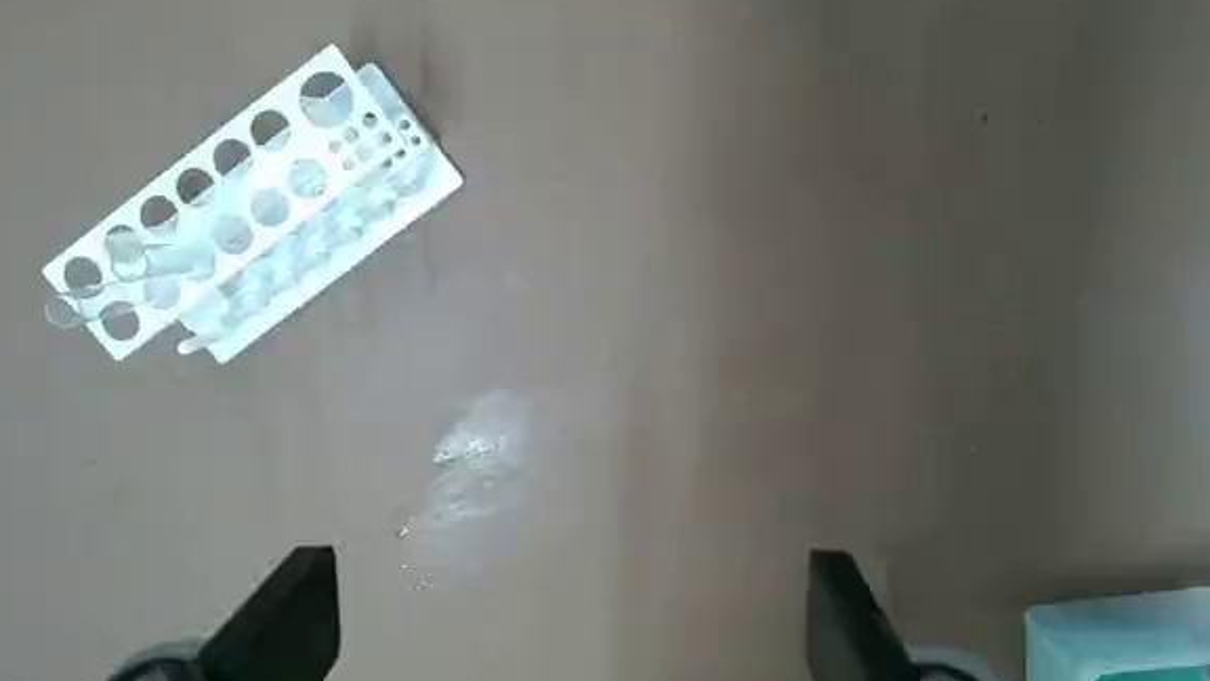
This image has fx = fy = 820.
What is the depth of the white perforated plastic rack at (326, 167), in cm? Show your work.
Actual size: about 23.6 cm
Opposite edges: (97, 340), (406, 107)
Size in pixels = sqrt((406 - 97)^2 + (340 - 107)^2) = 387 px
Depth = focal length * actual size / size in pixels = 820 * 23.6 / 387 = 50.0 cm
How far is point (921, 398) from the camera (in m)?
0.599
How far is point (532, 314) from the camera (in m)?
0.583
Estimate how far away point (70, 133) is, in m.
0.555
